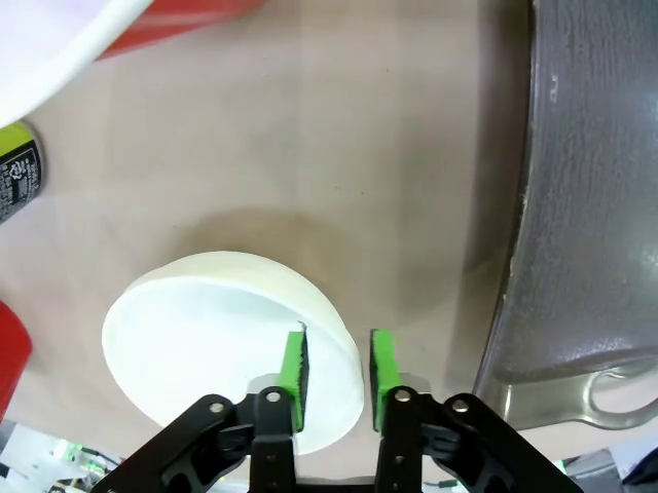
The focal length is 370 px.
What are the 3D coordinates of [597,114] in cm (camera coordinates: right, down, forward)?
(10.9, -5.8, 11.6)

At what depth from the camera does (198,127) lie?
136mm

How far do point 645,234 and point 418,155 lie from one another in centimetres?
13.1

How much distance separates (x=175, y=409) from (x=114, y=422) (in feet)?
0.542

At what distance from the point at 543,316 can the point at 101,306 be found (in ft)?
0.807

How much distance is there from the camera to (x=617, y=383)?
19.8 centimetres

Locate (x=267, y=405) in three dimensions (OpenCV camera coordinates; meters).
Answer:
(-0.018, 0.042, 0.099)

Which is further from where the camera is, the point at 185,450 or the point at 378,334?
the point at 378,334

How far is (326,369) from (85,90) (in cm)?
15.9

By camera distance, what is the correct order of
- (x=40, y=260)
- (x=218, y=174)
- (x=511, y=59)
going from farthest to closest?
1. (x=40, y=260)
2. (x=218, y=174)
3. (x=511, y=59)

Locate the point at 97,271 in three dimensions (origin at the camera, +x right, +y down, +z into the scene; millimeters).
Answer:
(-127, 8, 176)

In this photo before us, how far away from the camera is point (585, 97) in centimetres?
11.3

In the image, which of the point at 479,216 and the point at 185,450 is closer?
the point at 185,450

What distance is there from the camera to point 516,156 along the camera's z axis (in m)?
0.135

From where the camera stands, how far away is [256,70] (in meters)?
0.124

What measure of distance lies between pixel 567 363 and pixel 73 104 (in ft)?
0.979

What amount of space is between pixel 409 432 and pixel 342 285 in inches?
3.56

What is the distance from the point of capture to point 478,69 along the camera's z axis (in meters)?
0.119

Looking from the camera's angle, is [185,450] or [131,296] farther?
[131,296]

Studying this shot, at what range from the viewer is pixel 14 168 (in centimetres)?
11.9

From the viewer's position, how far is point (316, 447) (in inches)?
6.02

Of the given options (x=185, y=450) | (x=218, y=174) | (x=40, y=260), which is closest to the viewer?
(x=185, y=450)

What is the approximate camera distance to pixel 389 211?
0.151 m
